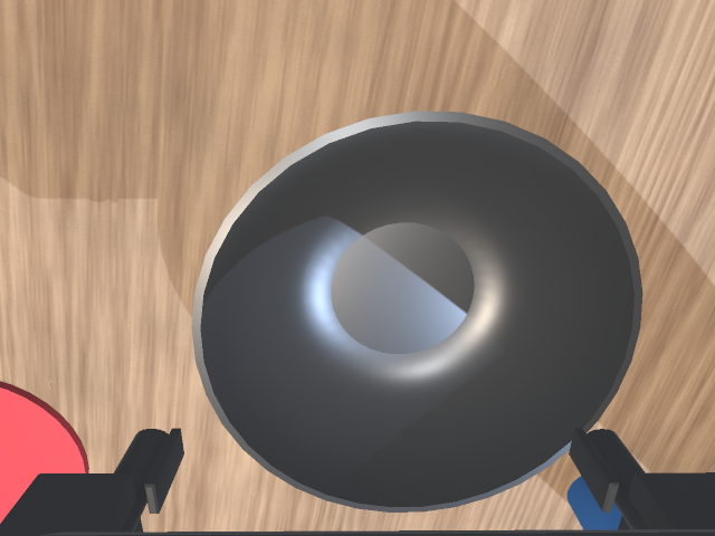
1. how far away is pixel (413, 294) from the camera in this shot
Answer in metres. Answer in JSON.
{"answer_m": 0.222}
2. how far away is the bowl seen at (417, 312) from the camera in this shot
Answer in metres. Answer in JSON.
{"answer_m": 0.225}
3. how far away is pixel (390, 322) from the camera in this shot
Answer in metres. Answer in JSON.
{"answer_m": 0.227}
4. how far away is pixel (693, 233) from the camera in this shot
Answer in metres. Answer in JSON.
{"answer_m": 0.222}
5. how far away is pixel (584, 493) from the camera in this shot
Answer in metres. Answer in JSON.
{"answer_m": 0.263}
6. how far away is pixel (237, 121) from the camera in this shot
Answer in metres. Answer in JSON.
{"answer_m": 0.196}
